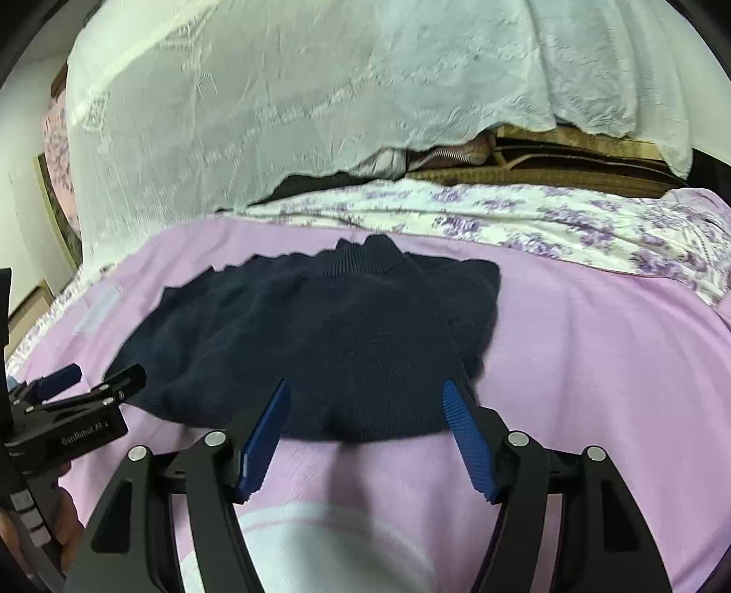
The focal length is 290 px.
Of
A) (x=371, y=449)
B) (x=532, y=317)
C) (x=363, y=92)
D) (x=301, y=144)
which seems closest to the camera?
(x=371, y=449)

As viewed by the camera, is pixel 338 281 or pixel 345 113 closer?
pixel 338 281

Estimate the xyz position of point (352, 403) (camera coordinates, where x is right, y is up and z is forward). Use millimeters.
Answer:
(-7, -61, 155)

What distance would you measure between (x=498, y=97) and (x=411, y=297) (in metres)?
0.421

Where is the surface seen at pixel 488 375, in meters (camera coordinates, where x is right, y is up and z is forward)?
(0.076, -0.049, 0.162)

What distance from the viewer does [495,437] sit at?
0.243 ft

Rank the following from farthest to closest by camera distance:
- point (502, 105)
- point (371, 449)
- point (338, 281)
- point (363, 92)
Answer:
1. point (363, 92)
2. point (502, 105)
3. point (338, 281)
4. point (371, 449)

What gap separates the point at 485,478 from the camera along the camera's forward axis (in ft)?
0.211

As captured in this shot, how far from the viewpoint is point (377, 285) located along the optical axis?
0.247 metres

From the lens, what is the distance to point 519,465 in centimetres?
6.1

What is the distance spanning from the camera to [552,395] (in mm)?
136

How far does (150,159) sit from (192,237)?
0.371 meters

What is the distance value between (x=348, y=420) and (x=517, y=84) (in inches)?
21.13

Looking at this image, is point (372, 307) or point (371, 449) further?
point (372, 307)

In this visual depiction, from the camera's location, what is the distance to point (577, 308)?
0.603 ft

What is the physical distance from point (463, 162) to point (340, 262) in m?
0.370

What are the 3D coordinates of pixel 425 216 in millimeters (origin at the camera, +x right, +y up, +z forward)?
(72, 97, 333)

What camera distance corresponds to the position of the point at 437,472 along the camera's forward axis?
11.6 centimetres

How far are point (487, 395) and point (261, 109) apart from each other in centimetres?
65.4

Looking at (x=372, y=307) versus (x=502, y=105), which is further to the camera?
(x=502, y=105)

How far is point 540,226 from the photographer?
26.8 cm

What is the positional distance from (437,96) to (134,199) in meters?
0.856

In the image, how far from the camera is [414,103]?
0.429 m
